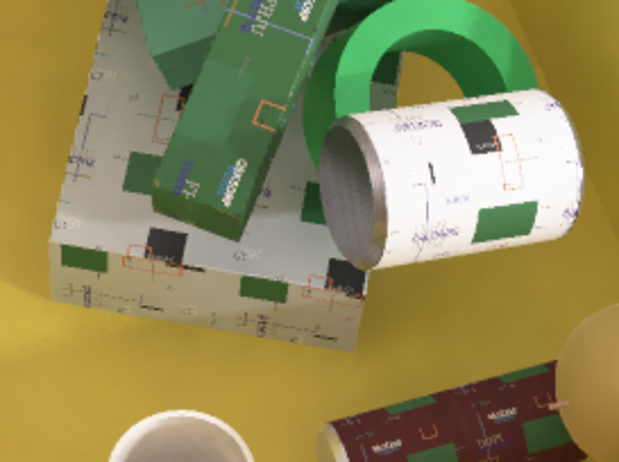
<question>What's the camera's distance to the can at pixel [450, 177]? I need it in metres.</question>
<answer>~1.07 m.</answer>
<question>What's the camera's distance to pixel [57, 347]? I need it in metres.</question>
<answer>~1.21 m.</answer>
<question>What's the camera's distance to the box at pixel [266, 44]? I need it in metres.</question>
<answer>~1.12 m.</answer>
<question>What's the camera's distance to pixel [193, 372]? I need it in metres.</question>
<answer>~1.21 m.</answer>
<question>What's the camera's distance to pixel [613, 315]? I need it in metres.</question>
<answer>~1.11 m.</answer>
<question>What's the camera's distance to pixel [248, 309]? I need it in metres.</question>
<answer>~1.20 m.</answer>
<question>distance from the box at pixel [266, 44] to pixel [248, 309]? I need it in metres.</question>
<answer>~0.15 m.</answer>
